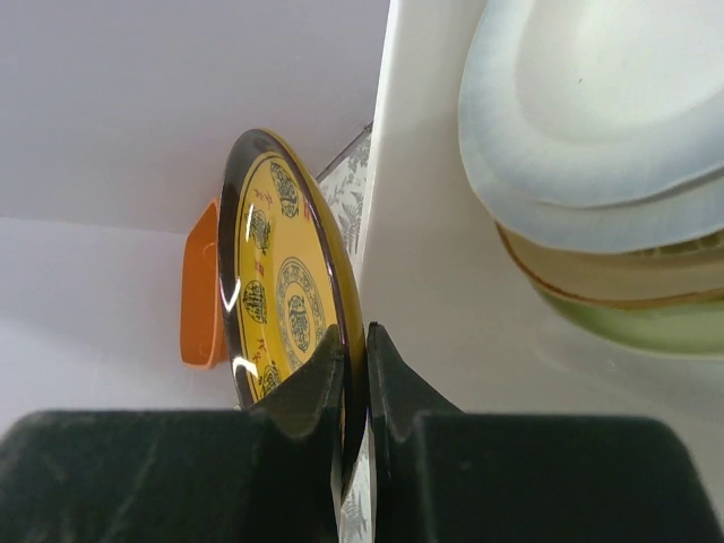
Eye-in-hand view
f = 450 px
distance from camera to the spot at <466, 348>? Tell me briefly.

30.6 cm.

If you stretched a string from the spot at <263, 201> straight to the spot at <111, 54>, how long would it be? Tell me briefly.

My estimate is 42.2 cm.

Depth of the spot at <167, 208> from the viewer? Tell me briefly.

The spot at <167, 208> sits about 88.6 cm away.

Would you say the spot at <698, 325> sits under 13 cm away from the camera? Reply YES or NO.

NO

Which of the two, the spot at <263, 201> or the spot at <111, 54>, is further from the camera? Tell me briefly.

The spot at <111, 54>, by depth.

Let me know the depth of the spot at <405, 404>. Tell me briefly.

Estimated at 8.2 cm.

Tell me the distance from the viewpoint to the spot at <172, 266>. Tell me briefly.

The camera is 101.9 cm from the spot at <172, 266>.

